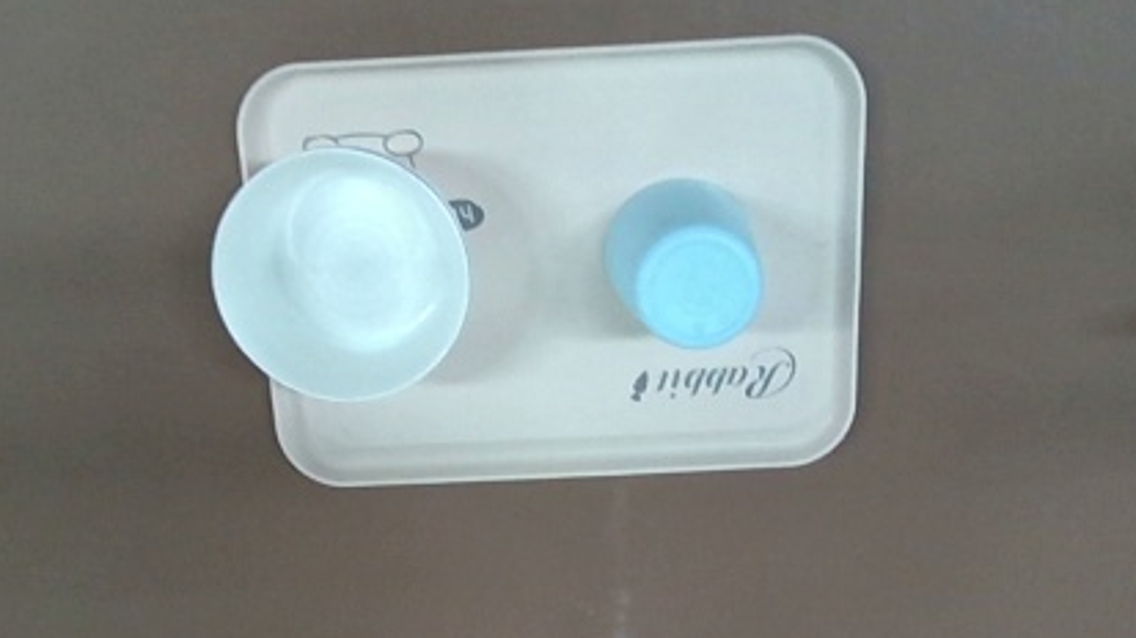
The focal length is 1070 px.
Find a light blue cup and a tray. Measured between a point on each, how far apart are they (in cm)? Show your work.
Light blue cup: at (683, 257), depth ≈ 44.6 cm
Tray: at (554, 386), depth ≈ 56.7 cm
Gap across the image ≈ 7.5 cm
Depth gap = 56.7 - 44.6 = 12.1 cm
Straight-line distance = √(gap across the image² + depth gap²) = √(7.5² + 12.1²) = 14.2 cm
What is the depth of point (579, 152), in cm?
53.1
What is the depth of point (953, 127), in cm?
52.5
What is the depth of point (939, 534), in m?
0.590
